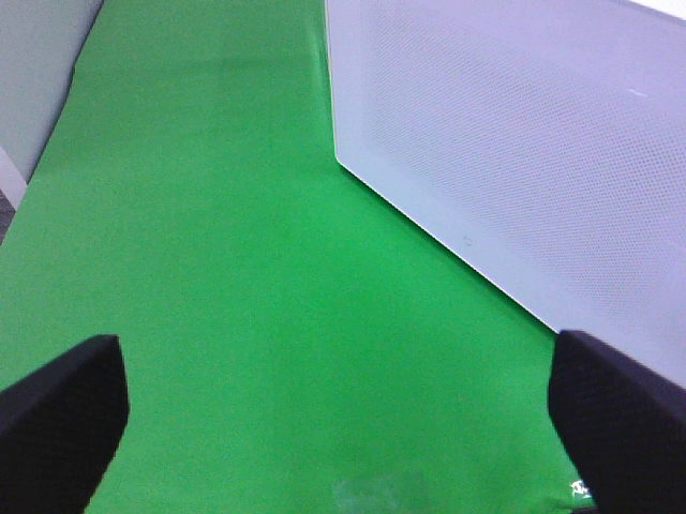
**Question:** What's the distance to the surface at <102, 183> from the camera position?
[1] 54.9 cm [2] 35.7 cm
**Answer:** [1]

**Question:** What's the distance to the surface at <183, 176> from the camera position?
[1] 120.2 cm [2] 55.0 cm [3] 574.7 cm [4] 262.8 cm
**Answer:** [2]

**Question:** What's the distance to the surface at <375, 116> from the camera position?
[1] 85.5 cm [2] 166.0 cm [3] 22.6 cm [4] 44.0 cm
**Answer:** [4]

**Question:** What's the distance to the surface at <460, 356> from the camera position?
[1] 40.1 cm [2] 18.3 cm [3] 87.6 cm [4] 191.6 cm
**Answer:** [1]

**Question:** What's the distance to the surface at <462, 222> from the camera position?
[1] 19.1 cm [2] 8.7 cm [3] 4.0 cm [4] 42.1 cm
**Answer:** [4]

**Question:** What's the distance to the surface at <593, 296> from the camera position?
[1] 16.1 cm [2] 34.8 cm
**Answer:** [2]

**Question:** How far does the surface at <627, 413> sit from the surface at <375, 116>?
[1] 37.1 cm [2] 21.0 cm
**Answer:** [1]

**Question:** how far is it the surface at <593, 296> to the surface at <460, 356>
[1] 10.5 cm [2] 5.4 cm [3] 20.5 cm
**Answer:** [1]

